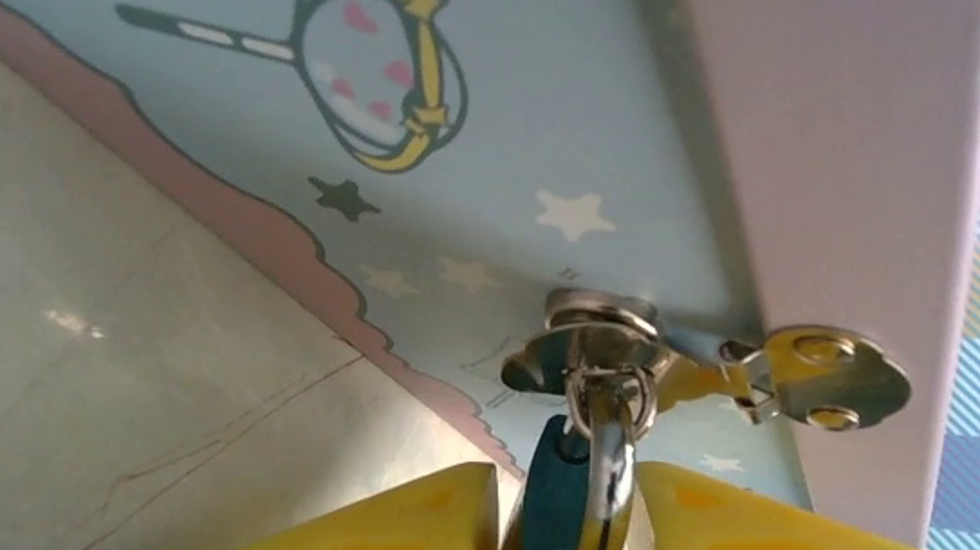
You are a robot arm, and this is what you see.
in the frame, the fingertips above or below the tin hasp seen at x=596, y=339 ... below
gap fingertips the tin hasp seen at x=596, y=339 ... 3.4 cm
